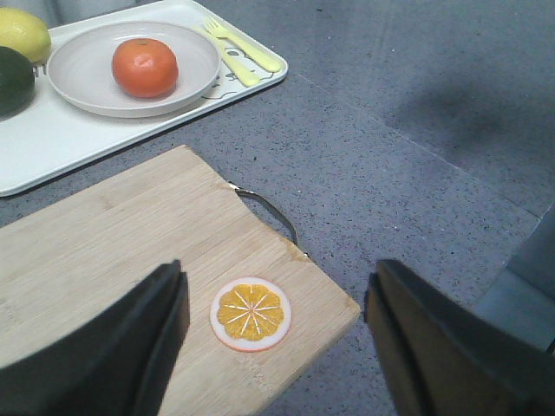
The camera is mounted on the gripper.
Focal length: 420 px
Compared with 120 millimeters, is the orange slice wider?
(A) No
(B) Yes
A

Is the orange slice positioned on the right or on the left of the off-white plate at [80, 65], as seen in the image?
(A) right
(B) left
A

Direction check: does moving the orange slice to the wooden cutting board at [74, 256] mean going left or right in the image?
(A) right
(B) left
B

